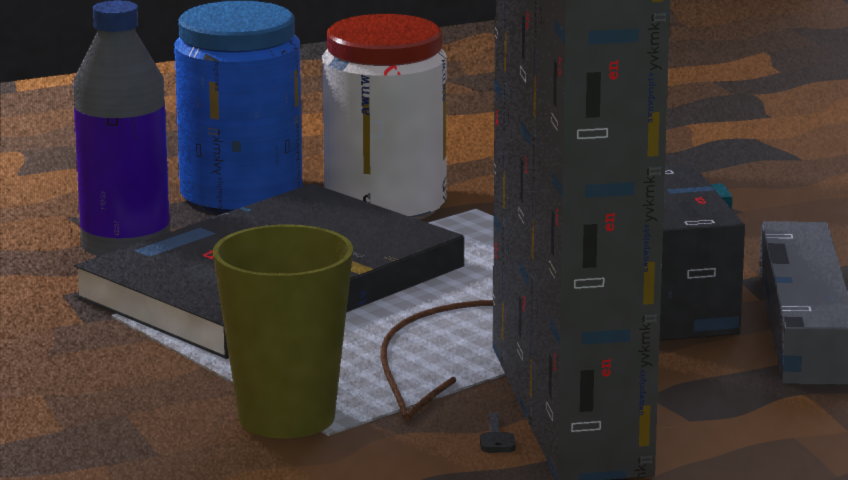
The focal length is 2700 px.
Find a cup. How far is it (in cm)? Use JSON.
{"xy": [284, 324], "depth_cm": 154.8}
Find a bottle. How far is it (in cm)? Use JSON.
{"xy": [120, 136], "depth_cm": 182.3}
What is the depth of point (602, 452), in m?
1.523
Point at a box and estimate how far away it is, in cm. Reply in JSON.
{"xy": [805, 302], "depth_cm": 168.0}
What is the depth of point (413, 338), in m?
1.721
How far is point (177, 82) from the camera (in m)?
1.925
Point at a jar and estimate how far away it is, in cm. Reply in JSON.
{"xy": [386, 112], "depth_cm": 187.9}
